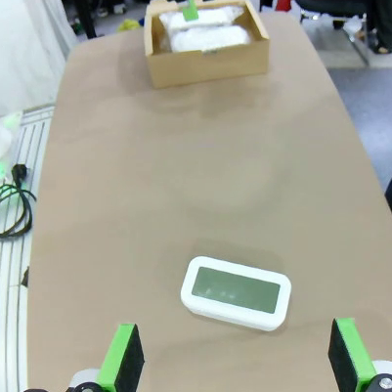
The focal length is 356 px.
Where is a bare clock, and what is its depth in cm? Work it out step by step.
Position in the image: (236, 293)
Edge pixels: (184, 281), (288, 305)
Size in the image = sqrt((288 - 184)^2 + (305 - 281)^2) = 107 px
True size: about 13.6 cm
Distance = focal length * true size / size in the image = 356 * 13.6 / 107 = 45.2 cm
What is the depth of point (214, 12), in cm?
69.1
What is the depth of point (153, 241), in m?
0.533
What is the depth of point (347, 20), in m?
2.322
